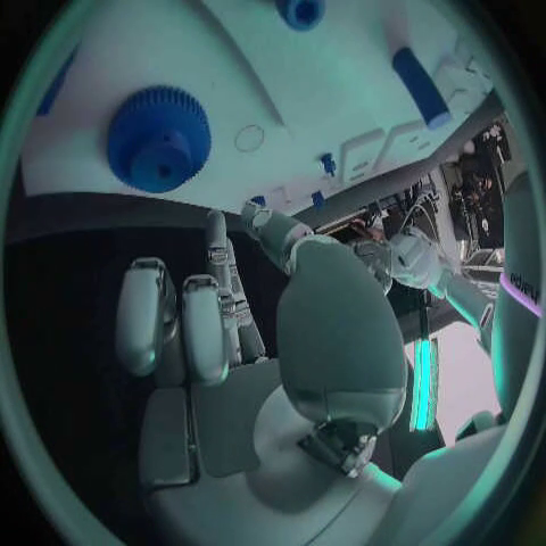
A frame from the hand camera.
Question: Find the depth of the blue gear near column 159, row 140. Report lengths in millimetres.
Answer: Its depth is about 50 mm.

Question: Please compute the straight-line distance between the blue gear near column 159, row 140 and the point at column 256, row 112. Report lengths in millimetres.
Answer: It's about 60 mm.

Question: Estimate how far from the lens the point at column 208, row 118 is. Report lengths in millimetres.
Answer: I'd estimate 69 mm.

Question: Distance of the point at column 305, row 110 from the lens (millimetres)?
Answer: Close to 79 mm.

Question: Range to the point at column 296, row 171 (millimetres)?
Answer: It's 166 mm away.

Question: Out of the point at column 238, row 147 and the point at column 256, row 112, which is closer in?
Answer: The nearer one is the point at column 256, row 112.

Question: Give me the range from the camera to the point at column 278, row 188. Report lengths in millimetres.
Answer: 193 mm.

